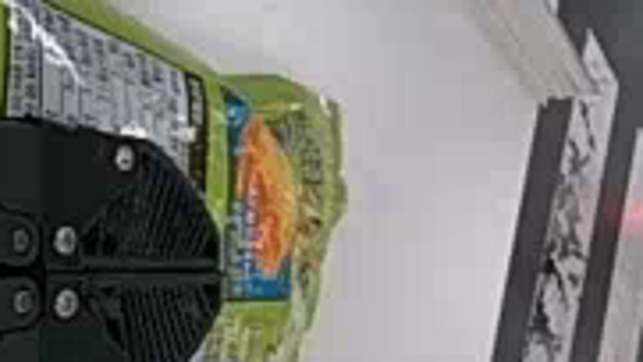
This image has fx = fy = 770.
> Using depth, how far is the point at 442,129 from the point at 420,33, in millimeters? Return JSON.
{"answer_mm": 58}
> Less than 2000mm between the lens and the point at 595,271? Return JSON.
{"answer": false}
> So how far is the point at 623,218 from the point at 623,8, in millimeters? Return JSON.
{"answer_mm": 849}
> which of the point at 623,8 and the point at 420,33 does the camera see from farther away
Return JSON.
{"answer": "point at 623,8"}
> I'm trying to tell which is farther from the camera, the point at 623,218 or the point at 399,86. Return JSON.
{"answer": "point at 623,218"}
